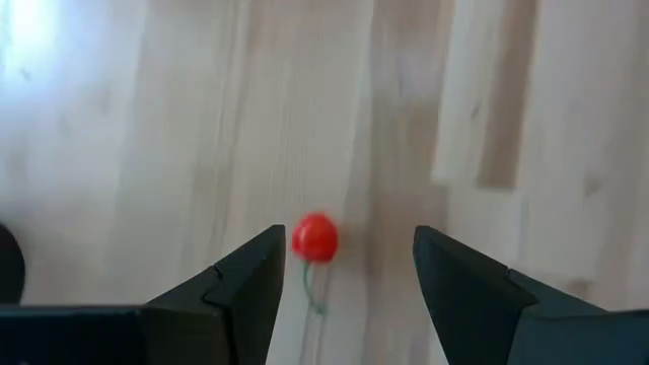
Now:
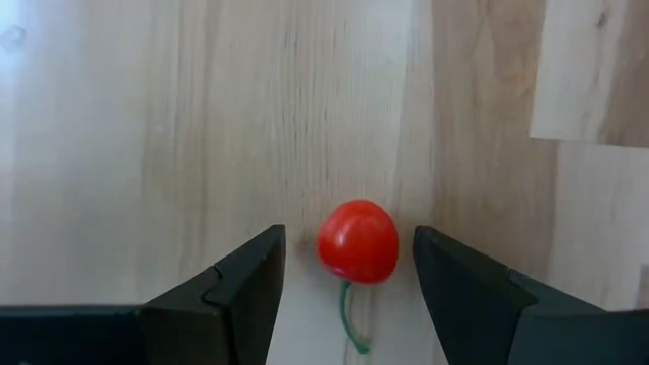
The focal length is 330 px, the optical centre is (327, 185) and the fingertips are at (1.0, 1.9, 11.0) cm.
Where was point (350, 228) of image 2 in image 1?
[309, 229]
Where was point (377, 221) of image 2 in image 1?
[328, 223]
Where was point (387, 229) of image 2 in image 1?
[333, 229]
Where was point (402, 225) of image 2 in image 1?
[348, 229]
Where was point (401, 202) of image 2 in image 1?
[347, 214]
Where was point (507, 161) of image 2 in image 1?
[417, 193]
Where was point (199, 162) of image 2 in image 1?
[226, 184]
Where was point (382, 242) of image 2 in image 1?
[329, 236]
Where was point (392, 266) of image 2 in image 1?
[336, 252]
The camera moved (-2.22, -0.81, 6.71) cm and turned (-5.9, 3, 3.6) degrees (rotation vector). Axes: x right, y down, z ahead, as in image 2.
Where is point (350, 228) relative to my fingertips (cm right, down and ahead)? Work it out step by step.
Same point in image 1: (309, 229)
Lens distortion: small
Without the rotation = (309, 229) rotated by (5.9, -3, -3.6) degrees = (294, 196)
Disparity in x = 294 − 350 = -56 px
Pixels from centre = 294 − 327 = -33 px
Depth = (focal length × move right − pixels from centre × move ahead) / disparity = (330 × (-2.22) − (-33) × 6.71) / (-56) = (-732.6 − (-221.43)) / (-56) = -511.17 / (-56) = 9.1 cm
Right of the camera = (x − centre x) × depth / focal length = (350 − 327) × 9.1 / 330 = 0.6 cm
Down from the camera = (y − centre y) × depth / focal length = (228 − 185) × 9.1 / 330 = 1.2 cm
From the fingertips = (right, down, depth) − fingertips = (0.6, 1.2, 9.1) − (1.0, 1.9, 11.0) = (-0.4, -0.7, -1.9) cm
Between the fingers? maybe
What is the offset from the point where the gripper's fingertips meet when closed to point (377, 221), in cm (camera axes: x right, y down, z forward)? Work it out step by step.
Same point in image 1: (328, 223)
Lens distortion: small
Without the rotation = (328, 223) rotated by (5.9, -3, -3.6) degrees = (312, 189)
Disparity in x = 312 − 377 = -65 px
Pixels from centre = 312 − 327 = -15 px
Depth = (focal length × move right − pixels from centre × move ahead) / disparity = (330 × (-2.22) − (-15) × 6.71) / (-65) = (-732.6 − (-100.65)) / (-65) = -631.95 / (-65) = 9.7 cm
Right of the camera = (x − centre x) × depth / focal length = (377 − 327) × 9.7 / 330 = 1.5 cm
Down from the camera = (y − centre y) × depth / focal length = (221 − 185) × 9.7 / 330 = 1.1 cm
From the fingertips = (right, down, depth) − fingertips = (1.5, 1.1, 9.7) − (1.0, 1.9, 11.0) = (0.5, -0.8, -1.3) cm
Between the fingers? maybe
